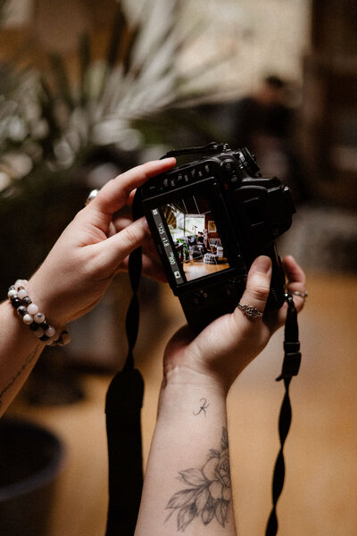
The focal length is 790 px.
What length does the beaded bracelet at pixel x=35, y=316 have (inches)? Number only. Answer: 2.4
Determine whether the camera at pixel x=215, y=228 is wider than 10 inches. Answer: no
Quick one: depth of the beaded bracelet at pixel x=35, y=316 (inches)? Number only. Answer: 24.3
